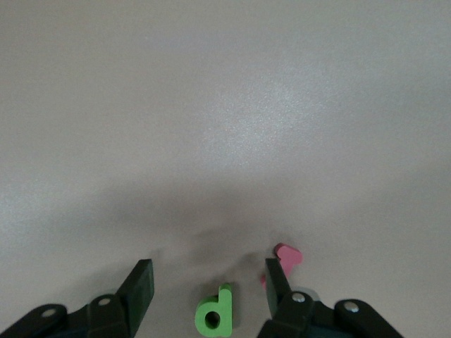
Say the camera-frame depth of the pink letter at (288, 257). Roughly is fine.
172 mm from the camera.

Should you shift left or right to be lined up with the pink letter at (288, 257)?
Right!

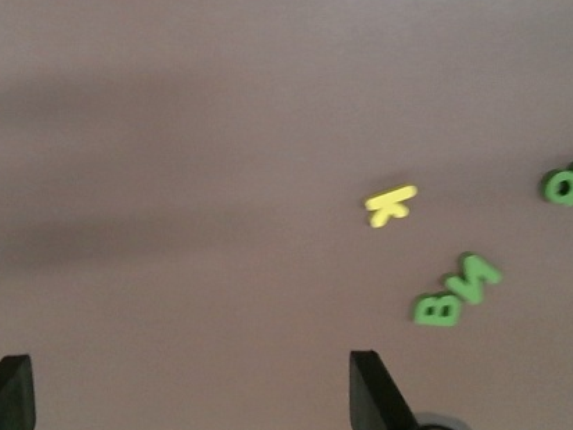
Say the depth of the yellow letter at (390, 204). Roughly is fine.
370 mm from the camera.

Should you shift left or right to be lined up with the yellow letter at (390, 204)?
Right!

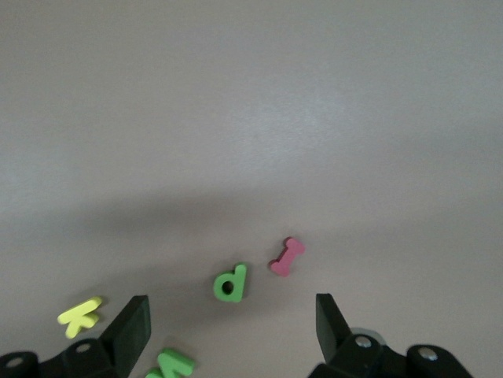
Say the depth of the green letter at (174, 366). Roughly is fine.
253 mm from the camera.

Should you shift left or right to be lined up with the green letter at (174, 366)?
Left!

